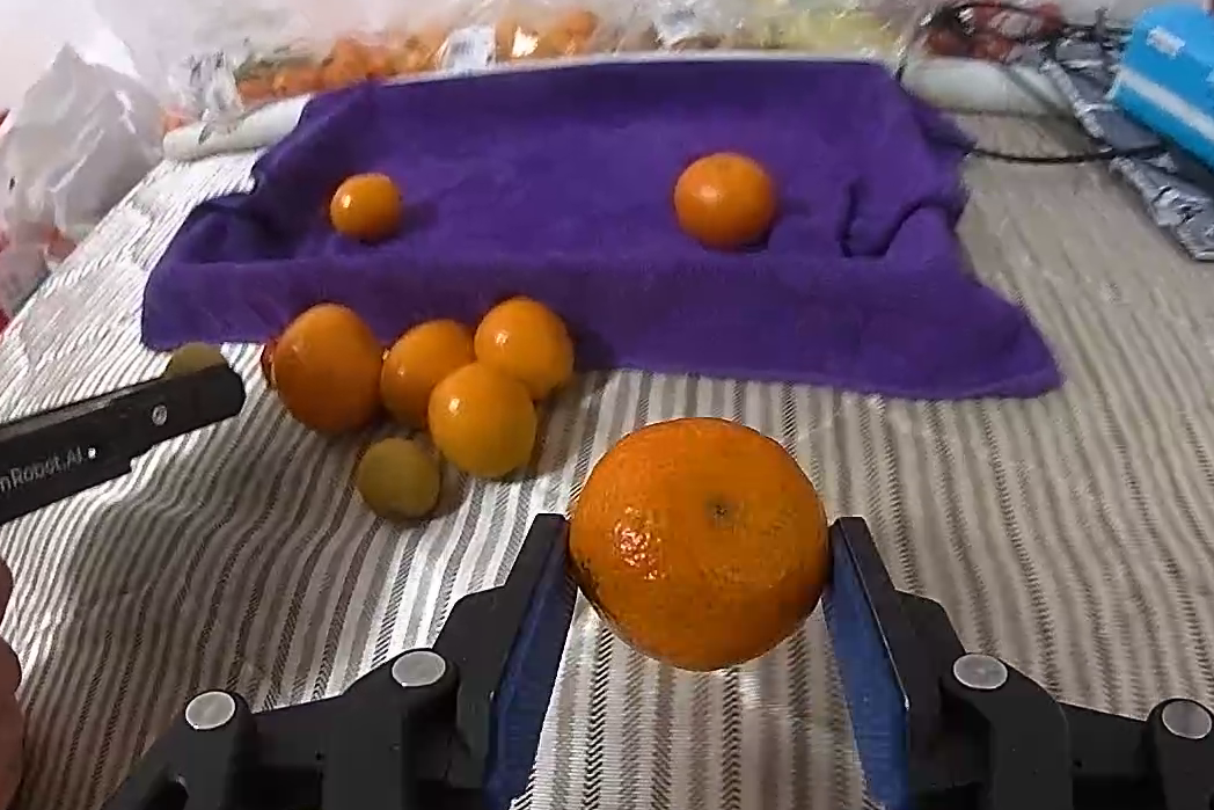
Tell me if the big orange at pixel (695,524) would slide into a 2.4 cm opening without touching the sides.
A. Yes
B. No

B. No

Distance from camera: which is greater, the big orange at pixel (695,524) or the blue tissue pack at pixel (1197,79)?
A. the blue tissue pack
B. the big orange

A. the blue tissue pack

